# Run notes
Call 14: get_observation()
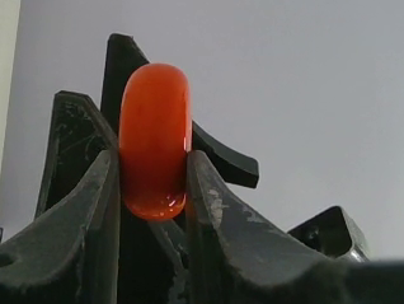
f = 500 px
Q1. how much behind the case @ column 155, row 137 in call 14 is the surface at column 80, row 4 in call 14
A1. 621mm

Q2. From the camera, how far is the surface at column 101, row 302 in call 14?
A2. 99mm

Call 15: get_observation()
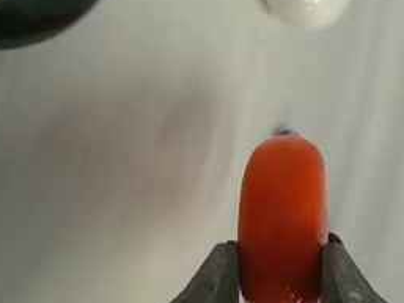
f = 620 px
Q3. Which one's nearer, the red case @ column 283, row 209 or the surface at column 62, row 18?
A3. the surface at column 62, row 18

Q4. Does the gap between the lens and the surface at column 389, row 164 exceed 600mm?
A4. no

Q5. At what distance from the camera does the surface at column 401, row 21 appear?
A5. 346mm

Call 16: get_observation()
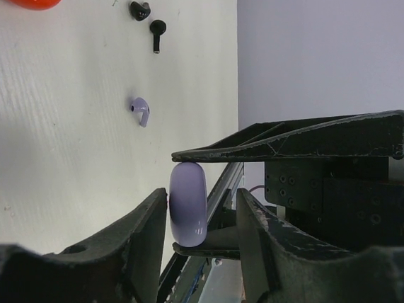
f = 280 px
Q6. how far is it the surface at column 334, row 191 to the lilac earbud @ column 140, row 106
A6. 182mm

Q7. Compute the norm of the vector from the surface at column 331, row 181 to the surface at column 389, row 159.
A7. 33mm

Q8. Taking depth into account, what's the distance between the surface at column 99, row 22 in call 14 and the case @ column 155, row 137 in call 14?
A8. 682mm

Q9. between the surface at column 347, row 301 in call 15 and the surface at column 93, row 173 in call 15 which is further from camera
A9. the surface at column 93, row 173 in call 15

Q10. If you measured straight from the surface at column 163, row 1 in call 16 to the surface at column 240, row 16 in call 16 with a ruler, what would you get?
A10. 468mm

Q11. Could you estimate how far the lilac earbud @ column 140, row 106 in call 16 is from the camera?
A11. 262mm

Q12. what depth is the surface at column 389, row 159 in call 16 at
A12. 144mm

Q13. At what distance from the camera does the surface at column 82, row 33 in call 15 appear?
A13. 130mm

